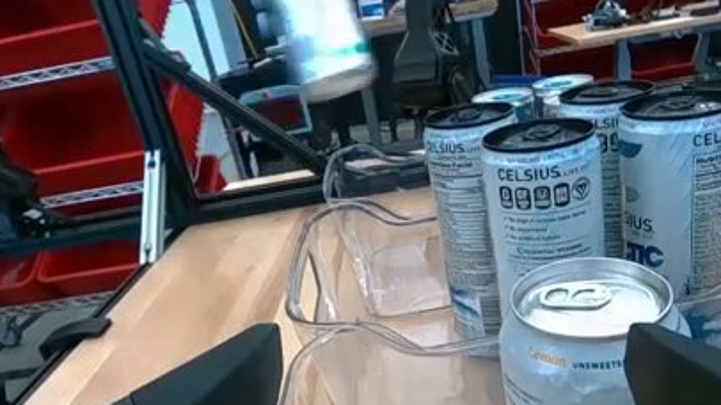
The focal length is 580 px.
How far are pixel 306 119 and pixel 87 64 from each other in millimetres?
1066

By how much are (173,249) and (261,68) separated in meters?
2.292

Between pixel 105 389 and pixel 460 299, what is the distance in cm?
28.7

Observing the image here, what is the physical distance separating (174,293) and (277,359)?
1.726ft

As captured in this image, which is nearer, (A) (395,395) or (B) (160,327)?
(A) (395,395)

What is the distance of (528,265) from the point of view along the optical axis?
0.277 m

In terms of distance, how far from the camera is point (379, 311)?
0.474 meters

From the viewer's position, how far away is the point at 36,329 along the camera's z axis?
2502 mm

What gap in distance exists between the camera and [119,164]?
1.866m

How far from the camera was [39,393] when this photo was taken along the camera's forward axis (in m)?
0.465

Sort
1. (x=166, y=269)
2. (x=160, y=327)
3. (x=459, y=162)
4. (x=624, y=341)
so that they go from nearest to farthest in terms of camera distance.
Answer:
1. (x=624, y=341)
2. (x=459, y=162)
3. (x=160, y=327)
4. (x=166, y=269)

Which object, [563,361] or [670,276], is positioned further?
[670,276]

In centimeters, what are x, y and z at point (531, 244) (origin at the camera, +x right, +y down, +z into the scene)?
(8.3, 2.0, 27.2)

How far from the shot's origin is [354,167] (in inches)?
30.32

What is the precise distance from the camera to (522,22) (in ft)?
10.289

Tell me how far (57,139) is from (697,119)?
2221mm

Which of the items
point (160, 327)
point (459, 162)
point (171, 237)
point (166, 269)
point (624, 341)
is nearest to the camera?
point (624, 341)

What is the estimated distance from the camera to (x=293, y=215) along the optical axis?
2.469 ft

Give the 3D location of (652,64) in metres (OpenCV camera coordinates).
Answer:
(1.441, -0.678, 2.779)

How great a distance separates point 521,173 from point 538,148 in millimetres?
14

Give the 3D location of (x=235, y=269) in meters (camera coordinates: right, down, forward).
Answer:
(-0.133, 0.072, 0.624)

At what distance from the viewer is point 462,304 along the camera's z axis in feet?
1.192

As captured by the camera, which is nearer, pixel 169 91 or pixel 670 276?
pixel 670 276
